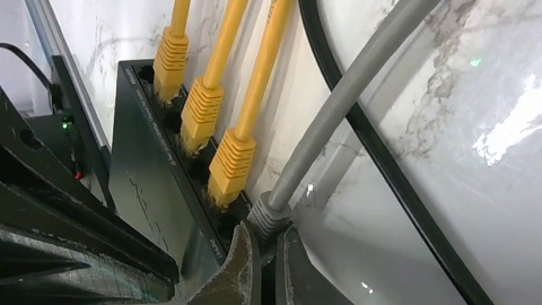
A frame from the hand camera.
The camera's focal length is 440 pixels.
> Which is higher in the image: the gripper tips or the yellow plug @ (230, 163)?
the yellow plug @ (230, 163)
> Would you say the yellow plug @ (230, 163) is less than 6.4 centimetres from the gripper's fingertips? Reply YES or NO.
YES
